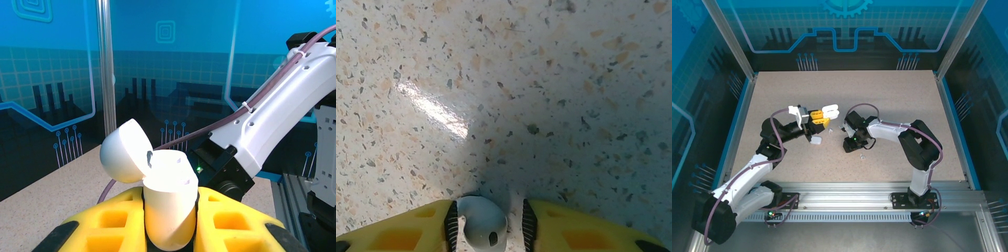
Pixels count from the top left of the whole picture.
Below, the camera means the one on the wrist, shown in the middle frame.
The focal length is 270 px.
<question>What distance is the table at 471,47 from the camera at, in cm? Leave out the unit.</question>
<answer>8.2</answer>
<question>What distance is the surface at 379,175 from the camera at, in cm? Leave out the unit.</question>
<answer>11.1</answer>
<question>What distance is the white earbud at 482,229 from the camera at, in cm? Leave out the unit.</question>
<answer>8.8</answer>
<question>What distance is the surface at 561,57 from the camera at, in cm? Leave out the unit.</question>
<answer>7.6</answer>
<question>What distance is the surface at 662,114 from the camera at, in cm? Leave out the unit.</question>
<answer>7.5</answer>
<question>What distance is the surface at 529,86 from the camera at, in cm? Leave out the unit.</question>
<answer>8.1</answer>
